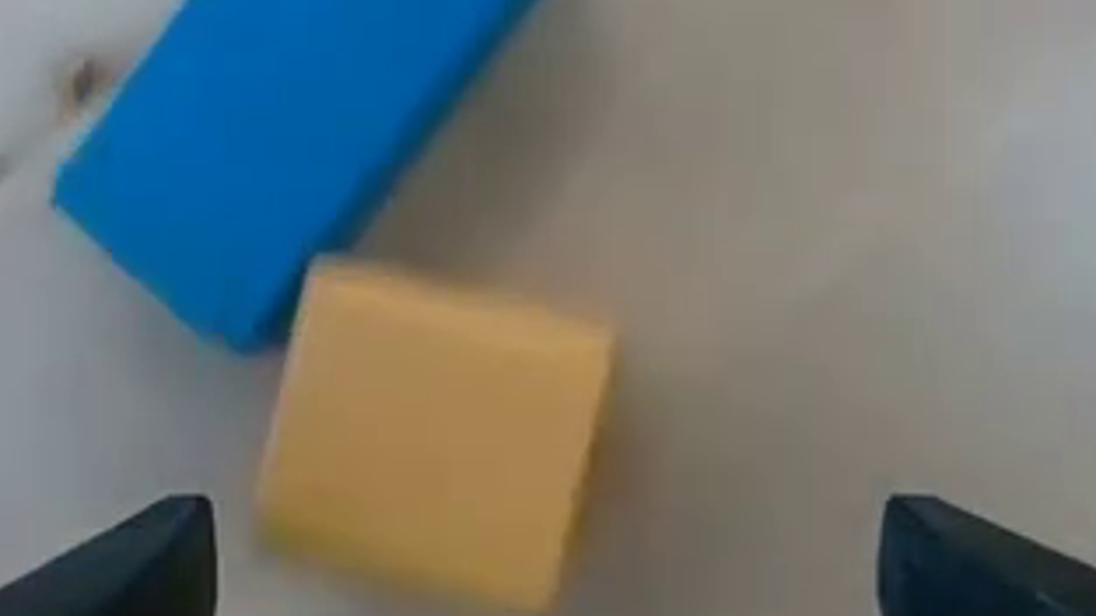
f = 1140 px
With x growing to the right, is centre_x minus the blue block at (316, 50)'s x less than zero?
Answer: No.
If you slide a card upward over the picture from the bottom, which of the small yellow cube at (432, 432) or the blue block at (316, 50) disappears sooner?
Answer: The small yellow cube.
